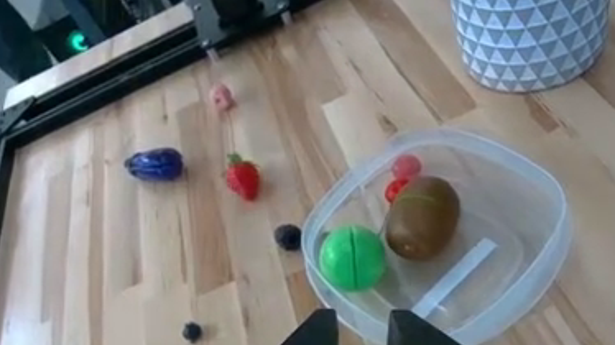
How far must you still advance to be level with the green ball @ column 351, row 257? roughly 9.9 in
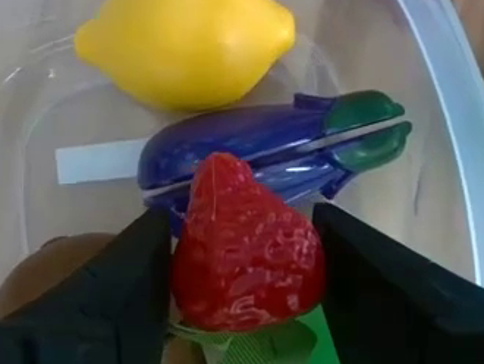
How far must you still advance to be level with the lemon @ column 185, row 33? roughly 1.1 in
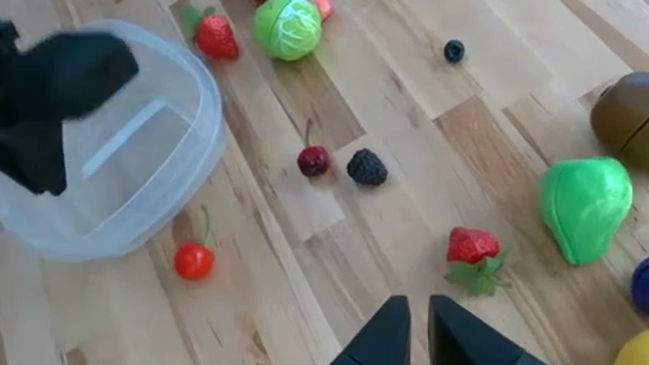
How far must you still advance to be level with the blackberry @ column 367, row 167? roughly 8.0 in
